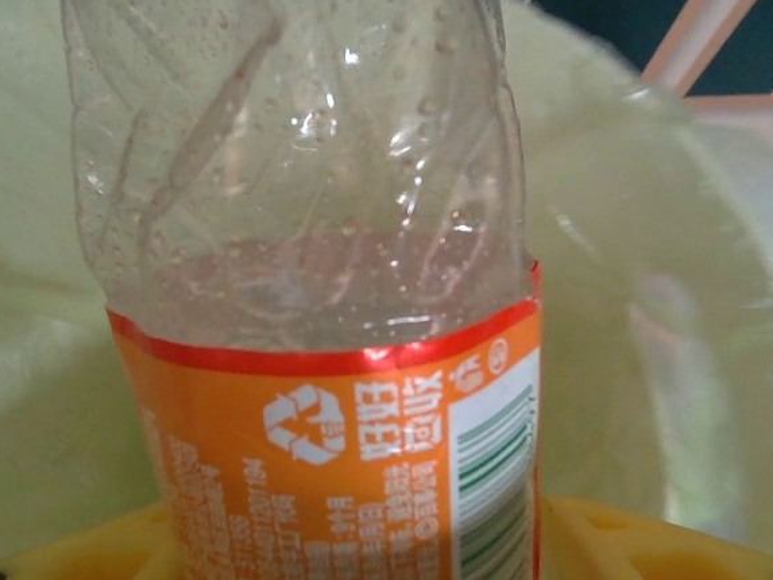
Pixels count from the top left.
Before grasping the orange label @ (350, 493), what lateral and vertical alignment move is needed, in millimeters? Roughly is fine. Use a full sentence.
Along its own axes, the gripper should go toward the orange label @ (350, 493) by 4 mm to the left and 33 mm up.
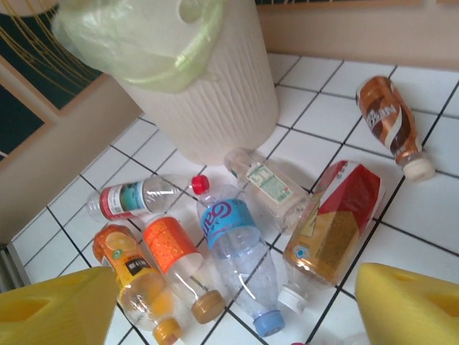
Before grasping the orange juice bottle @ (147, 305), what lateral and vertical alignment move is needed, in millimeters? Roughly is fine. Use a full sentence.
Along its own axes, the gripper should go toward the orange juice bottle @ (147, 305) by 108 mm to the left and 238 mm down.
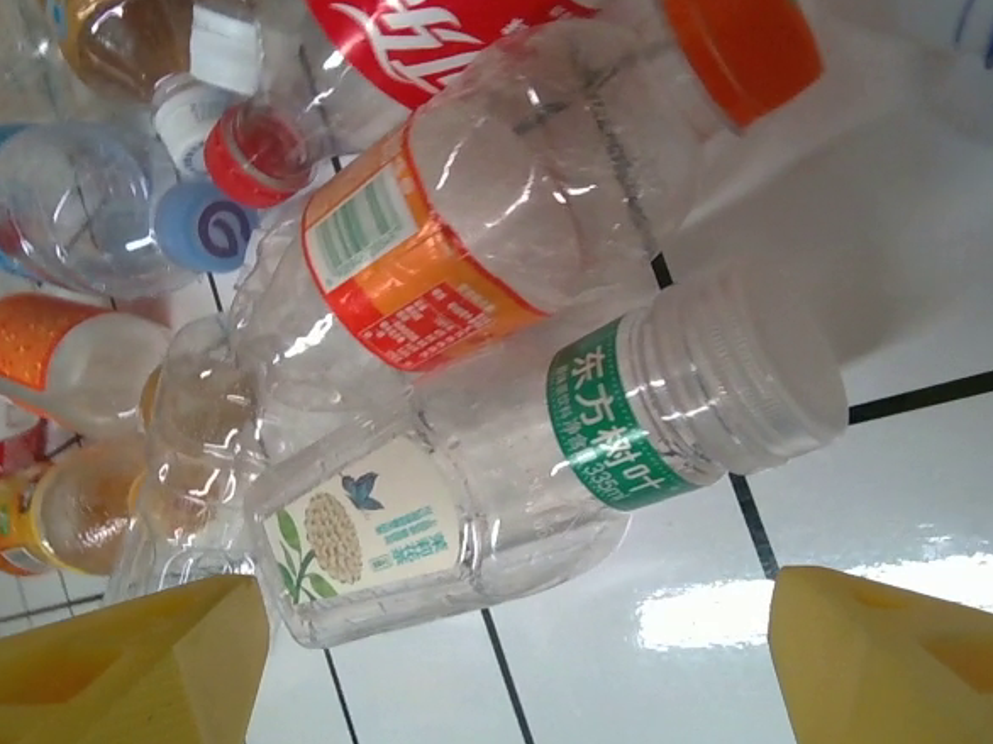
Before grasping the red label @ (412, 19), what lateral and vertical alignment move is needed, in millimeters? Roughly is fine. Use a full sentence.
Along its own axes, the gripper should go toward the red label @ (412, 19) by 21 mm to the left and 74 mm up.
